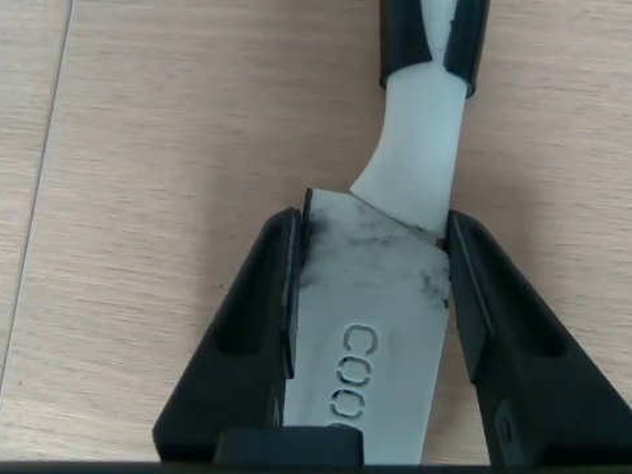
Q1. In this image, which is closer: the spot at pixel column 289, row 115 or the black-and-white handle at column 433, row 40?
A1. The black-and-white handle at column 433, row 40.

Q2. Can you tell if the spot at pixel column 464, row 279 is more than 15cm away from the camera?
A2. No.

